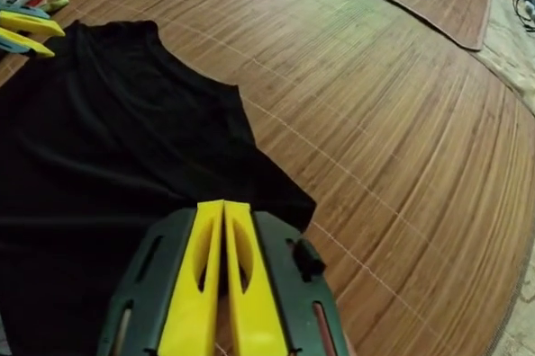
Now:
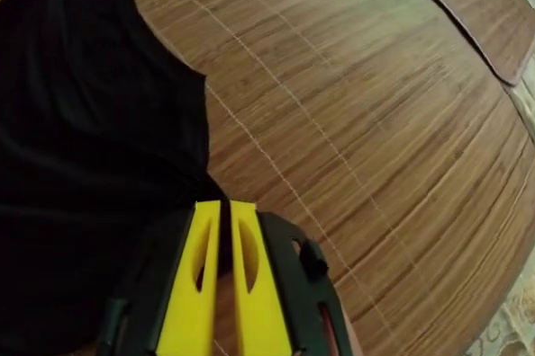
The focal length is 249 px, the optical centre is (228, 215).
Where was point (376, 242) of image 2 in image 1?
[410, 189]
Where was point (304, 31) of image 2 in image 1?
[302, 47]
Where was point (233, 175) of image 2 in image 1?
[280, 156]
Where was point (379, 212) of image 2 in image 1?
[404, 165]
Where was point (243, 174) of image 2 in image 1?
[286, 154]
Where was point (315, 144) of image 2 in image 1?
[336, 123]
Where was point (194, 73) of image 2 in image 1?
[228, 86]
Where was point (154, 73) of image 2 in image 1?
[194, 91]
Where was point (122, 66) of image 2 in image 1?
[164, 90]
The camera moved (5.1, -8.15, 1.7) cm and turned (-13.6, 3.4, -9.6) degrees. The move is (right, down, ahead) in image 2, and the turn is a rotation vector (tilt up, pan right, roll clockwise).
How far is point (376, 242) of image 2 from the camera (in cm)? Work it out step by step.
Match in image 1: (410, 189)
Lens distortion: too large to triangulate
Estimated depth ≈ 22.9 cm
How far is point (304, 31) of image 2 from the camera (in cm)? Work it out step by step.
Match in image 1: (302, 47)
Lens distortion: too large to triangulate
Estimated depth ≈ 23.8 cm
